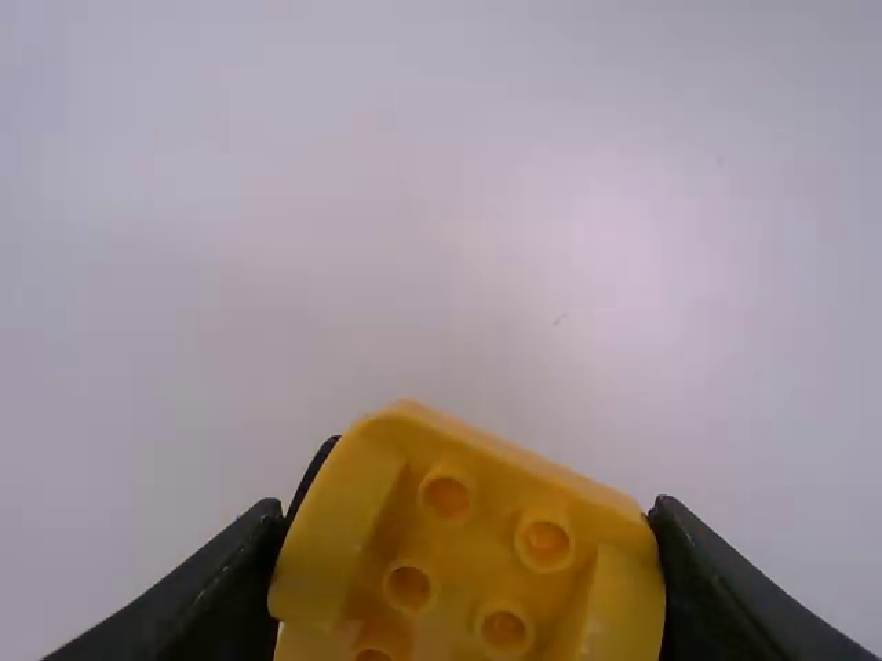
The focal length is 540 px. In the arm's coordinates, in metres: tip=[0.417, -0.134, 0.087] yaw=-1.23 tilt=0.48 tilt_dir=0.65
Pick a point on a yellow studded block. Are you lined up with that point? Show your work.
Yellow studded block: at (469, 550)
Going straight down, the gripper lands at: (455, 530)
Offset right in the image ≈ 0.003 m
Offset up in the image ≈ 0.001 m
Image right, in the arm's axes = (cos(yaw), sin(yaw)) = (cos(-1.23), sin(-1.23)) = (0.334, -0.942)
Image up, in the arm's axes = (-sin(yaw), cos(yaw)) = (0.942, 0.334)
Move = offset right × image right + offset up × image up = 0.003 × (0.334, -0.942) + 0.001 × (0.942, 0.334) = (0.002, -0.002) m
New position = tip + move = (0.417, -0.134) + (0.002, -0.002) = (0.419, -0.136) m
Distance to move = √(0.002² + (-0.002)²) = 0.003 m
Lined up (within 0.02 m)? 0.003 < 0.02, so yes
